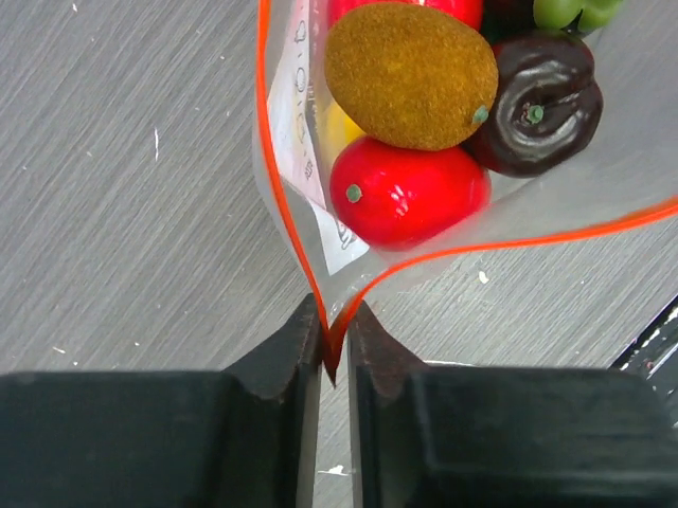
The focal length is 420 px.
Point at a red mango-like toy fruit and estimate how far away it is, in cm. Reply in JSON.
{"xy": [398, 196], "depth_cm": 17.2}
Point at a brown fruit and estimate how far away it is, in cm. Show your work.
Position in the image: (410, 73)
Edges: (324, 65), (495, 87)
Apparent span = sqrt((495 - 324)^2 + (87 - 65)^2) = 172 px
True span ≈ 6.6 cm
Depth = focal length * true span / apparent span = 420 * 6.6 / 172 = 16.1 cm
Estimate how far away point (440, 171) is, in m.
0.18
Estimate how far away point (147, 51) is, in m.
0.32
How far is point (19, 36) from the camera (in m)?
0.32
